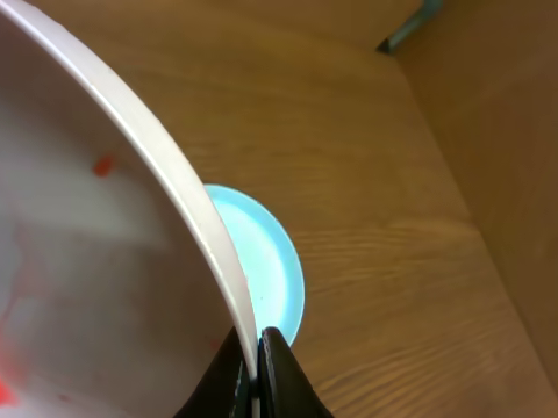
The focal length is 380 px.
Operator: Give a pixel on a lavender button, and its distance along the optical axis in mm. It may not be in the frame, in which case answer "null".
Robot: null
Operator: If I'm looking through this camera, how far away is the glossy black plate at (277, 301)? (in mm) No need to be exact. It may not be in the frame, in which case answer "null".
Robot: null
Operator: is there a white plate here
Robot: Yes
